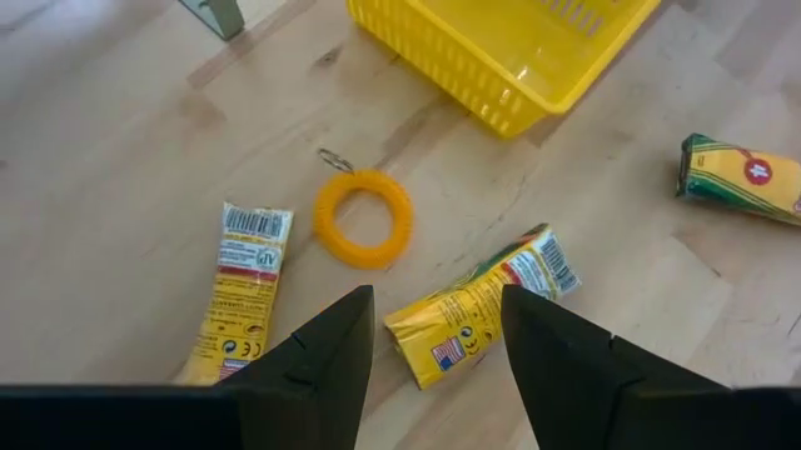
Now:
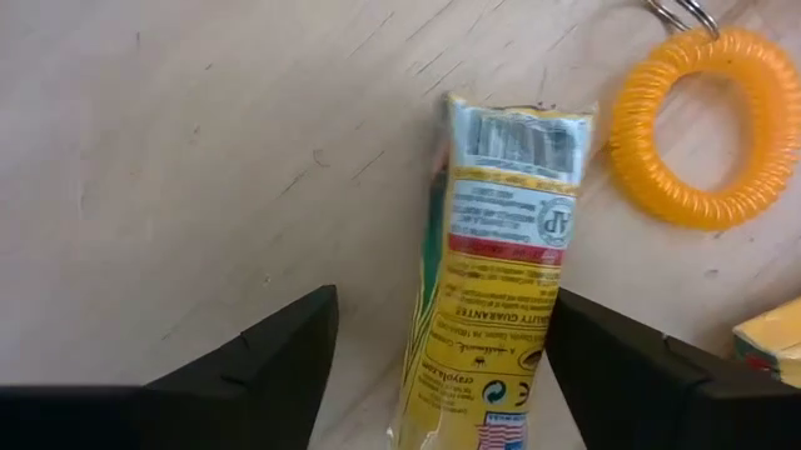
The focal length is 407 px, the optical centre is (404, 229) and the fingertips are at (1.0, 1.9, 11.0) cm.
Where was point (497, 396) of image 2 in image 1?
[231, 349]
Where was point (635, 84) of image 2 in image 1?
[322, 196]
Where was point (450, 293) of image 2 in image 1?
[211, 294]
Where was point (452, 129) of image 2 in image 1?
[222, 217]
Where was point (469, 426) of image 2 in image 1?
[214, 366]
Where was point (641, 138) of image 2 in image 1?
[325, 220]
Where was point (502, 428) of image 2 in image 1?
[232, 368]
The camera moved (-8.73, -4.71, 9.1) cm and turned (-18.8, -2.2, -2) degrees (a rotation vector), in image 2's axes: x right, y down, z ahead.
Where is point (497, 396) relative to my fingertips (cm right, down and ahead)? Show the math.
Match in image 1: (231, 349)
Lens distortion: small
With the camera's turn undone = (231, 349) rotated by (18.8, 2.2, 2) degrees = (254, 206)
Parallax in x = 254 - 497 = -243 px
Pixels from centre = 254 - 404 = -150 px
Depth = (focal length * move right - pixels from centre * move ahead) / parallax = (407 * (-8.73) - (-150) * 9.1) / (-243) = (-3553.11 - (-1365)) / (-243) = -2188.11 / (-243) = 9.0 cm
Right of the camera = (x - centre x) * depth / focal length = (497 - 404) * 9.0 / 407 = 2.1 cm
Down from the camera = (y - centre y) * depth / focal length = (396 - 229) * 9.0 / 407 = 3.7 cm
From the fingertips = (right, down, depth) - fingertips = (2.1, 3.7, 9.0) - (1.0, 1.9, 11.0) = (1.1, 1.8, -2.0) cm
Between the fingers? maybe
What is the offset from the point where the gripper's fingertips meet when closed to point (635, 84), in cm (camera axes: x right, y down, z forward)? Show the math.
Match in image 1: (322, 196)
Lens distortion: small
With the camera's turn undone = (322, 196) rotated by (18.8, 2.2, 2) degrees = (336, 50)
Parallax in x = 336 - 635 = -299 px
Pixels from centre = 336 - 404 = -68 px
Depth = (focal length * move right - pixels from centre * move ahead) / parallax = (407 * (-8.73) - (-68) * 9.1) / (-299) = (-3553.11 - (-618.8)) / (-299) = -2934.31 / (-299) = 9.8 cm
Right of the camera = (x - centre x) * depth / focal length = (635 - 404) * 9.8 / 407 = 5.6 cm
Down from the camera = (y - centre y) * depth / focal length = (84 - 229) * 9.8 / 407 = -3.5 cm
From the fingertips = (right, down, depth) - fingertips = (5.6, -3.5, 9.8) - (1.0, 1.9, 11.0) = (4.6, -5.4, -1.2) cm
Between the fingers? no
